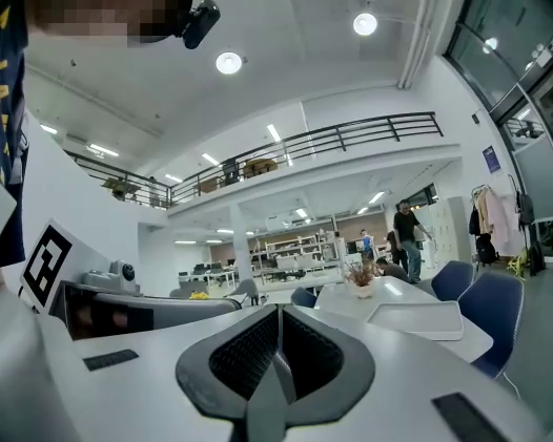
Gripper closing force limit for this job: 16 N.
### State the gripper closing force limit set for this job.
The gripper closing force limit is 16 N.

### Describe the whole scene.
A dark gripper points out over a white table in a bright, high-ceilinged room with a railed upper level. Blue chairs and another white table with a tray and a potted plant are on the right, and a few people are farther back. Clothes hang on a rack by the tall windows, and shelves and desks fill the area under the upper level.

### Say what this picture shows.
It shows a wide-angle view from a gripper over a white table in a large, two-level indoor workspace with people in the background.

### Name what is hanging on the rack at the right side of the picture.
Clothes are hanging on the rack.

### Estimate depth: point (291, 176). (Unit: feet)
approx. 10.5 ft

